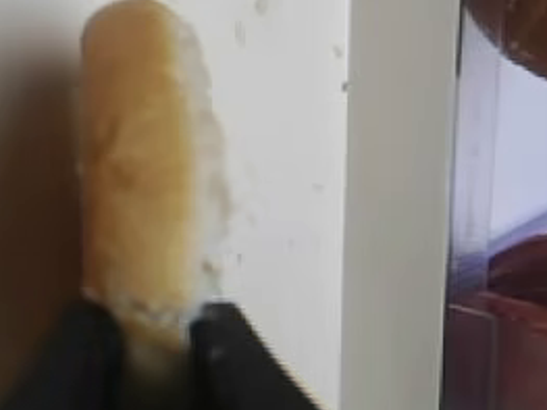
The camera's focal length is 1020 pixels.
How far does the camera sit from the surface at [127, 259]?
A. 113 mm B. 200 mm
A
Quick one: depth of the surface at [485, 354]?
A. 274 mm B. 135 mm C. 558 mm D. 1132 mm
A
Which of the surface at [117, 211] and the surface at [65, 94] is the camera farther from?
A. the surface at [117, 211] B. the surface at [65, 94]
B
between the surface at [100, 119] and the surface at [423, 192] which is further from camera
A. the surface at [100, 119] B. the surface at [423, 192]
B
